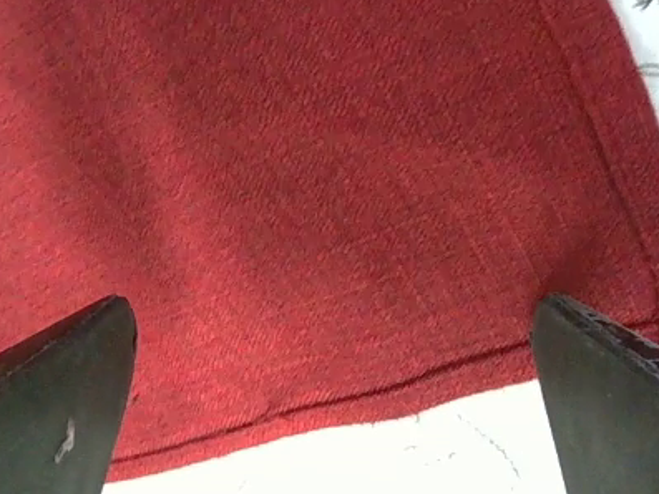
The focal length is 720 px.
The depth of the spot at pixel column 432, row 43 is 12.4 cm.
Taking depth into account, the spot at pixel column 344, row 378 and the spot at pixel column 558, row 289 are 5.6 cm apart.
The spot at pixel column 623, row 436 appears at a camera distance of 10.4 cm.
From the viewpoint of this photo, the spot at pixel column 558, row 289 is 14.6 cm away.
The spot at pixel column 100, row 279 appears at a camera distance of 17.0 cm.
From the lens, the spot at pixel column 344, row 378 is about 17.3 cm away.
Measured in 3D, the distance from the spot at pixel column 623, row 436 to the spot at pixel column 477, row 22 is 7.0 cm.
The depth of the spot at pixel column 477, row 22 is 12.0 cm.
